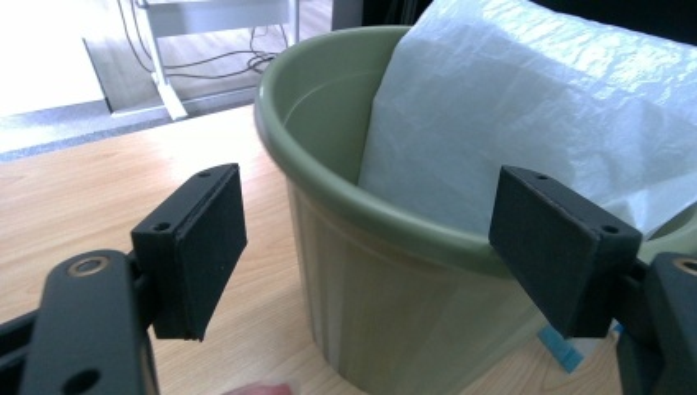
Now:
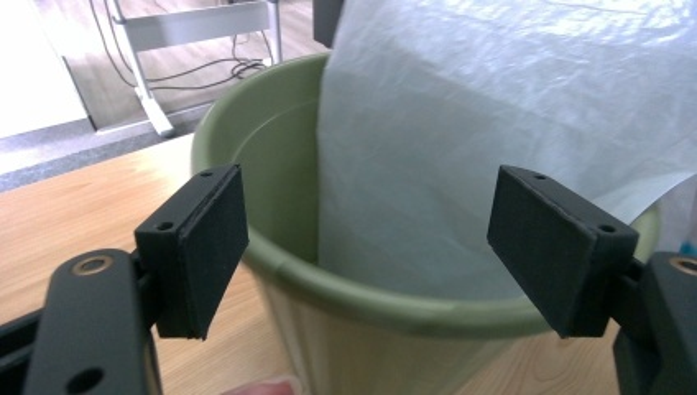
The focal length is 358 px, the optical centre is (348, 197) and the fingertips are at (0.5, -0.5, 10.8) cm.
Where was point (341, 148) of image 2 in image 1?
[397, 117]
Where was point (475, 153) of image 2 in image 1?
[541, 122]
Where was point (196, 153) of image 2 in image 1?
[261, 102]
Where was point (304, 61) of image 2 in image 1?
[371, 31]
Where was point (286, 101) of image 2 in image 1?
[346, 68]
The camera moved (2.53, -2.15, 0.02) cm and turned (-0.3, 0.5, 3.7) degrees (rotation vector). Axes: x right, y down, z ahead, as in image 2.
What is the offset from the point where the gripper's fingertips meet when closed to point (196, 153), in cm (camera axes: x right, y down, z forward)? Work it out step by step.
Match in image 1: (261, 102)
Lens distortion: small
With the camera's turn undone = (261, 102) rotated by (0.3, -0.5, -3.7) degrees = (252, 106)
Parallax in x = 252 - 196 = 56 px
Pixels from centre = 252 - 348 = -96 px
Depth = (focal length · move right - pixels from centre · move ahead) / parallax = (358 · 2.53 - (-96) · 0.02) / 56 = (905.74 - (-1.92)) / 56 = 907.66 / 56 = 16.2 cm
Right of the camera = (x - centre x) · depth / focal length = (196 - 348) · 16.2 / 358 = -6.9 cm
Down from the camera = (y - centre y) · depth / focal length = (153 - 197) · 16.2 / 358 = -2.0 cm
Offset = (right, down, depth) - fingertips = (-6.9, -2.0, 16.2) - (0.5, -0.5, 10.8) = (-7.4, -1.5, 5.4) cm
Between the fingers? no
